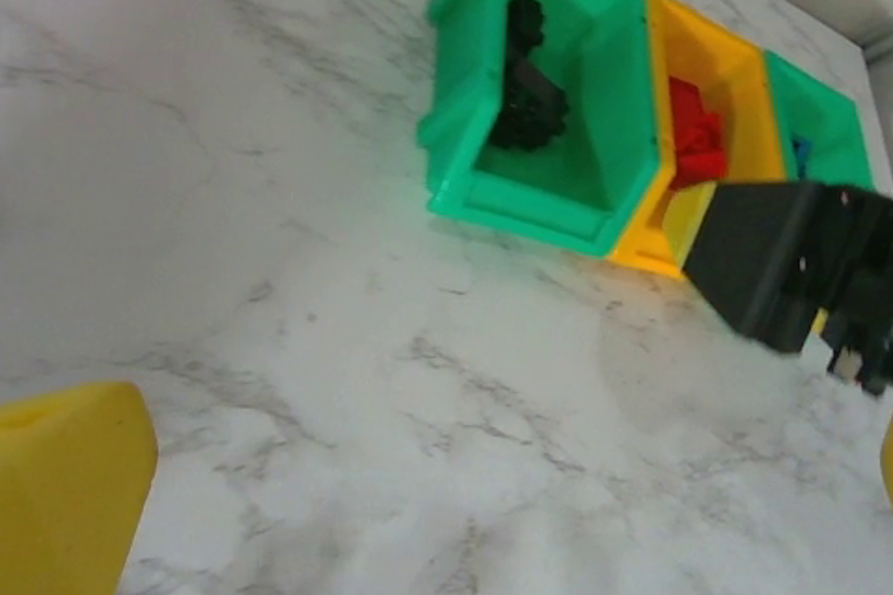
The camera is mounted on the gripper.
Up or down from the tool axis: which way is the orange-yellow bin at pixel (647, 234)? Move the gripper down.
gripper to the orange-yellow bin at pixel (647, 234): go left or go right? Right, I think.
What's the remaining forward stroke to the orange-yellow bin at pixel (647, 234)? 30.5 cm from the fingertips.
